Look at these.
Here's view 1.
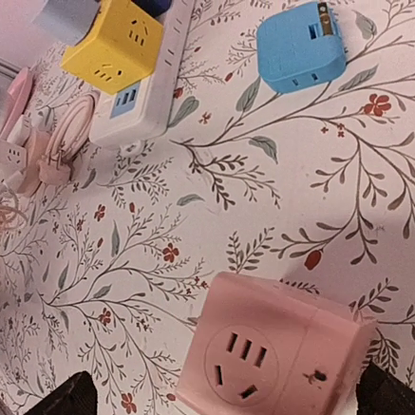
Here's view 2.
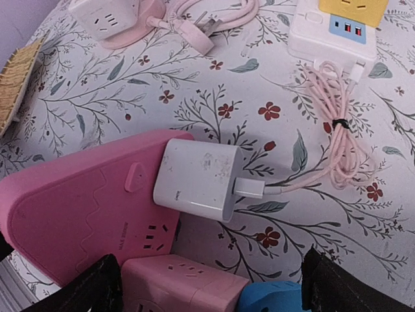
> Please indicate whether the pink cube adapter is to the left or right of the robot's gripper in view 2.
Left.
